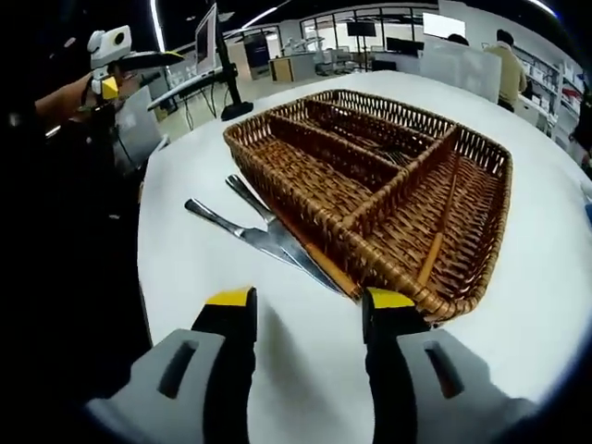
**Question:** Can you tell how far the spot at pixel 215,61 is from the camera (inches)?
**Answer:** Around 17.3in.

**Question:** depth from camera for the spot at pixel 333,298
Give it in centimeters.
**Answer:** Around 13.5cm.

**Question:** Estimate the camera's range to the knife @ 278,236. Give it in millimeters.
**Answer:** Around 182mm.

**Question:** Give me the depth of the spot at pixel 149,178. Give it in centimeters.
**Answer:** Around 34.3cm.

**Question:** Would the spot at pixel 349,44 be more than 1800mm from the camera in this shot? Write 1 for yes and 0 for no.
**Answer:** 1

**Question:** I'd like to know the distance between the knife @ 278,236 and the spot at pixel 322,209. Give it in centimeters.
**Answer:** Around 6.8cm.

